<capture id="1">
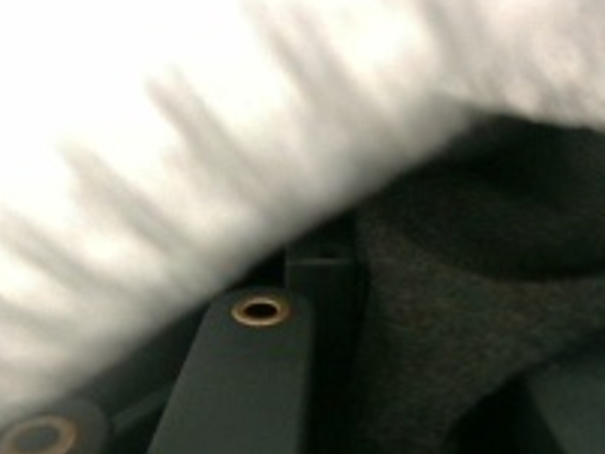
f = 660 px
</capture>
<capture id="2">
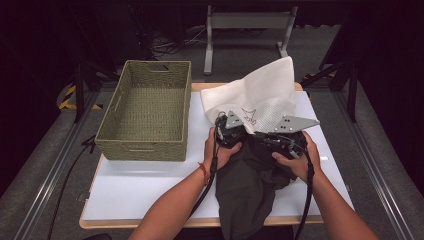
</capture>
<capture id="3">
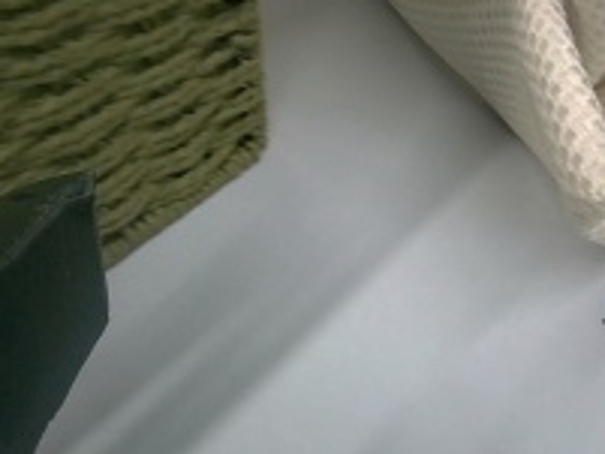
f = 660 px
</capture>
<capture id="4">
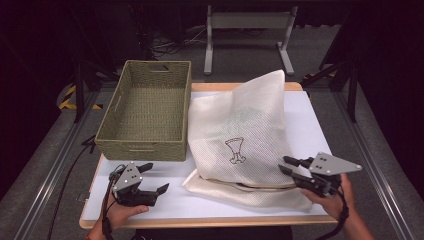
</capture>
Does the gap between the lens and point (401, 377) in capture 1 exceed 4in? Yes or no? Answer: No
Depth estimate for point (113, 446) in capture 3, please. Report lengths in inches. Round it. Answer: About 6in
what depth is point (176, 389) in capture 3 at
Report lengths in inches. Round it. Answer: About 6in
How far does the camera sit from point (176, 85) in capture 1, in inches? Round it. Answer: About 3in
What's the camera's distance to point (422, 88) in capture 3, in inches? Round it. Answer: About 9in
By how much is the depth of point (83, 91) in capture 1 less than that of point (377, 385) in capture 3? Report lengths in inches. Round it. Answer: 3in
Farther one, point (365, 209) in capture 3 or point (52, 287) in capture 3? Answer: Point (365, 209) in capture 3
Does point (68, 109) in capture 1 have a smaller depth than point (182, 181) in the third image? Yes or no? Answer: Yes
